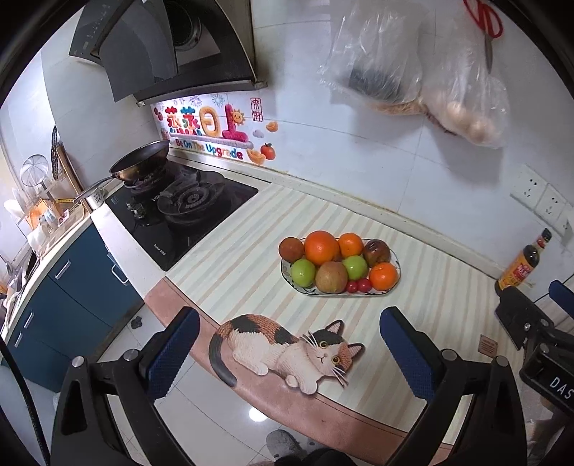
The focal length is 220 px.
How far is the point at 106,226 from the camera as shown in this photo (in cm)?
66.9

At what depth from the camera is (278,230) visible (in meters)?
0.601

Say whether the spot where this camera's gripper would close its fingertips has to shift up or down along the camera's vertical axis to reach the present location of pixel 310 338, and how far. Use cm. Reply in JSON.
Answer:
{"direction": "down", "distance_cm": 15.0}

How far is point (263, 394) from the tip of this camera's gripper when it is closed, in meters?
0.315

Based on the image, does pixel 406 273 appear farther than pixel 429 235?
No

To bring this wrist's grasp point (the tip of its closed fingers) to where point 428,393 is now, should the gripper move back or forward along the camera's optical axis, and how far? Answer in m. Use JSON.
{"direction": "back", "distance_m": 0.073}

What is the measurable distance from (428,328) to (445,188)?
33.2 cm

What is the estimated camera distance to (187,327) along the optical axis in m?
0.097

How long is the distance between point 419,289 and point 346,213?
0.305 m

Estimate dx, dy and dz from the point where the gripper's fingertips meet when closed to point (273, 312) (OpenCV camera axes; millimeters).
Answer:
(-32, 108, 315)

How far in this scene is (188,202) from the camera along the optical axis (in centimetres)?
67.8

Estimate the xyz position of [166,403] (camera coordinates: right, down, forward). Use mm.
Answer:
(-697, 905, 861)

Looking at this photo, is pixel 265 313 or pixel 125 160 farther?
pixel 125 160

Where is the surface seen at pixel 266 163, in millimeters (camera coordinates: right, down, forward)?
(-77, -279, 727)

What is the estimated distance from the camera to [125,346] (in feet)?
3.472

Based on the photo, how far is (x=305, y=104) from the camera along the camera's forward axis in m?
0.493

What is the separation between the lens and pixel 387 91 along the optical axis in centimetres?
29.1

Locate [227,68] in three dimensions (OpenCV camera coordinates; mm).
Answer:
(-157, -453, 418)

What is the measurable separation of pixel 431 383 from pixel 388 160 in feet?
1.740

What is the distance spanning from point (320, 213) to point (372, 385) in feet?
1.567

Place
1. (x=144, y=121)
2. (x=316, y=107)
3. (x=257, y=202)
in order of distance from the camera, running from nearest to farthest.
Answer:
(x=316, y=107) < (x=257, y=202) < (x=144, y=121)

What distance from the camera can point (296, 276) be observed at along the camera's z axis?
0.445 m

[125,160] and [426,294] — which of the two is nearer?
[426,294]

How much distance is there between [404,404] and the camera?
0.955ft

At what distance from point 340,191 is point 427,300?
395 millimetres

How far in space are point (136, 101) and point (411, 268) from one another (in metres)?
1.360

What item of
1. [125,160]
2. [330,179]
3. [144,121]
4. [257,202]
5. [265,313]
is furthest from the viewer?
[144,121]
